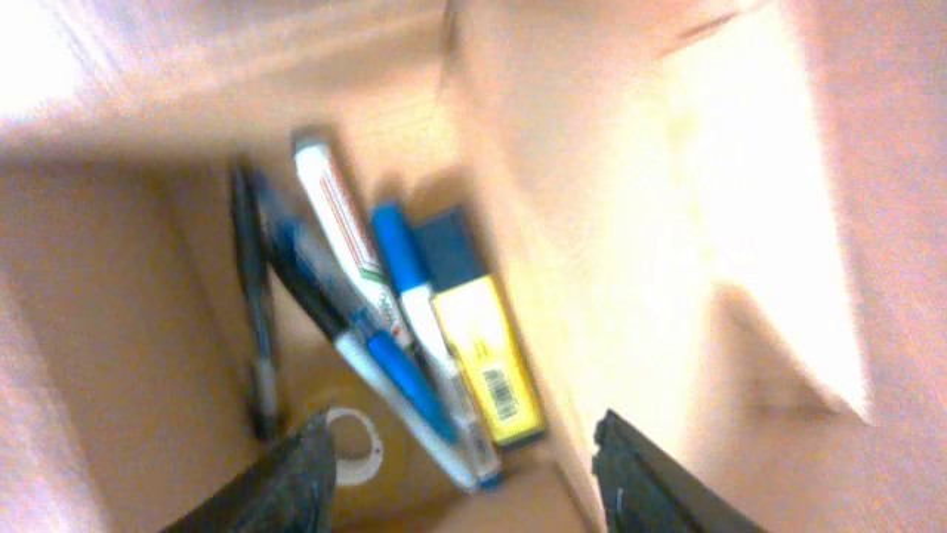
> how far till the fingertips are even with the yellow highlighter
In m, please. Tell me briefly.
0.111 meters.
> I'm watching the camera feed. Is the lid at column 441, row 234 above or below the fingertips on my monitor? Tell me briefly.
The lid at column 441, row 234 appears above the fingertips in the photo.
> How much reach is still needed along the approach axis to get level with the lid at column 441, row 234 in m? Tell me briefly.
0.123 meters.
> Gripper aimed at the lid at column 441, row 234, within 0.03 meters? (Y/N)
Y
